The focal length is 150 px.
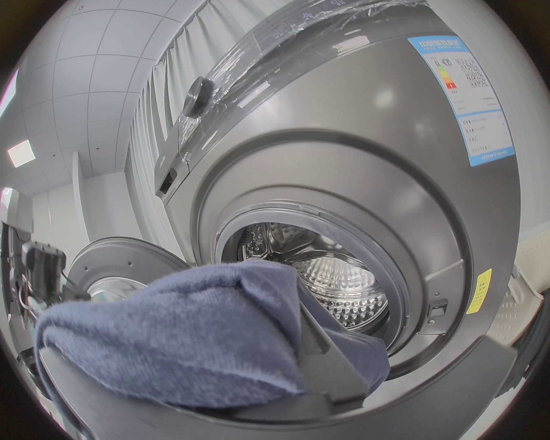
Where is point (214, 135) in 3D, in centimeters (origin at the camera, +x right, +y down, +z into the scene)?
(-7.7, -10.7, 16.6)

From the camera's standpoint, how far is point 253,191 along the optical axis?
0.579 feet

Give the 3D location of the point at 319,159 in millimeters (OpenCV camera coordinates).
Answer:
(38, -52, 122)

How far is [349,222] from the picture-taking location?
126 mm

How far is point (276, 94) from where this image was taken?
11.2 cm

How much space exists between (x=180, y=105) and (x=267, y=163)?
1.414 m

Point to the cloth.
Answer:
(188, 332)

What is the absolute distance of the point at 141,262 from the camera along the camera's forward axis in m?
0.233

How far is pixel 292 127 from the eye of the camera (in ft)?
0.388

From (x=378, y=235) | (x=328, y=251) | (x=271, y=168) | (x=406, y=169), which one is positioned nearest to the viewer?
(x=406, y=169)

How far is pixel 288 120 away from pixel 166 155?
0.920 ft

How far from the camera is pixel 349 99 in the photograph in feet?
0.286

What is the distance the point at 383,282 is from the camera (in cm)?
11.8

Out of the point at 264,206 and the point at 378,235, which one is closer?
the point at 378,235

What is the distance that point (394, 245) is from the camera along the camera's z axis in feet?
0.359

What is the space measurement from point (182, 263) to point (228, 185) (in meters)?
0.221

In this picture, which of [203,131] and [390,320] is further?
[203,131]

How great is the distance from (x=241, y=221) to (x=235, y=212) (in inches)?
0.70
